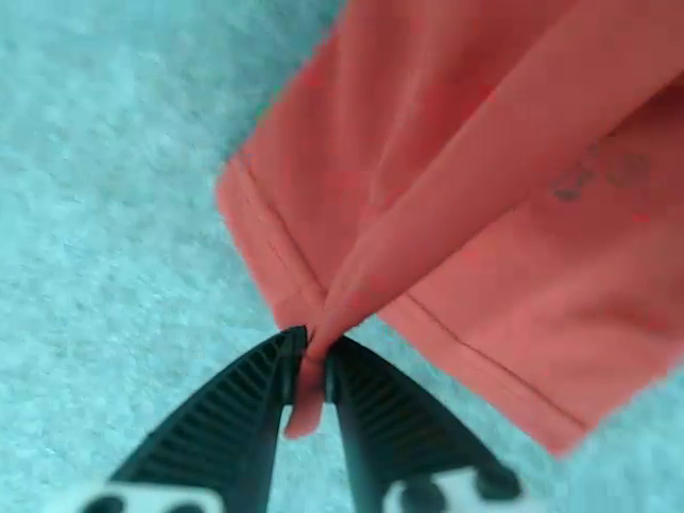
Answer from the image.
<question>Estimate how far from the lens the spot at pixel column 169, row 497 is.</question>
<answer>About 73 millimeters.</answer>
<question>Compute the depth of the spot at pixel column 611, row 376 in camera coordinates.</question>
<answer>About 163 millimeters.</answer>
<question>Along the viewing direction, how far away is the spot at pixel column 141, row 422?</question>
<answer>About 261 millimeters.</answer>
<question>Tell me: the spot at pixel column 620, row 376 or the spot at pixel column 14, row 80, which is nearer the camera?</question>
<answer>The spot at pixel column 620, row 376.</answer>
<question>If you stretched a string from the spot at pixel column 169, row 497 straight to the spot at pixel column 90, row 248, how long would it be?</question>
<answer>About 195 millimeters.</answer>
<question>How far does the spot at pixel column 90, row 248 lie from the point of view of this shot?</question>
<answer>About 237 millimeters.</answer>
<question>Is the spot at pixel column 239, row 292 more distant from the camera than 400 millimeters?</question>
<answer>Nope.</answer>
